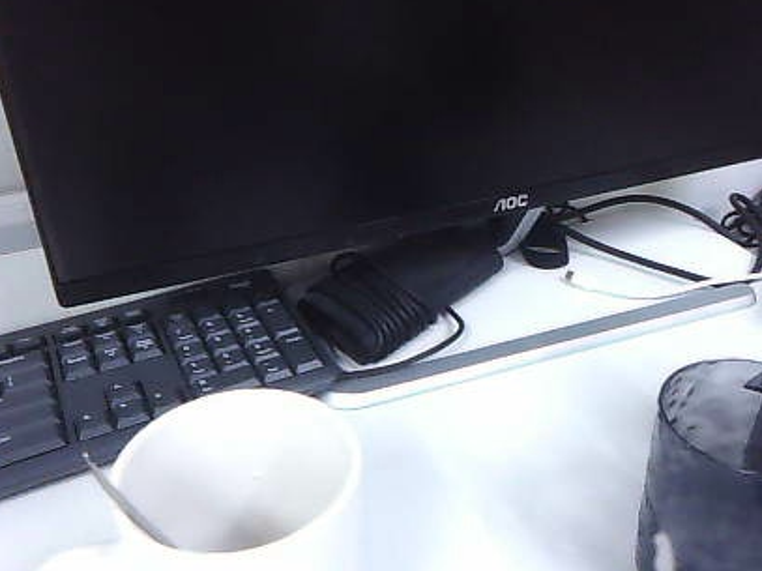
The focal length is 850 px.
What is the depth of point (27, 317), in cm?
54.7
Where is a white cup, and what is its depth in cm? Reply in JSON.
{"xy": [246, 476], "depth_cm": 34.3}
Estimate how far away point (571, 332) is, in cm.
56.7
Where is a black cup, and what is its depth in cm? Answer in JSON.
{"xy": [721, 513], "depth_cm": 33.6}
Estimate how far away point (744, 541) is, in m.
0.340
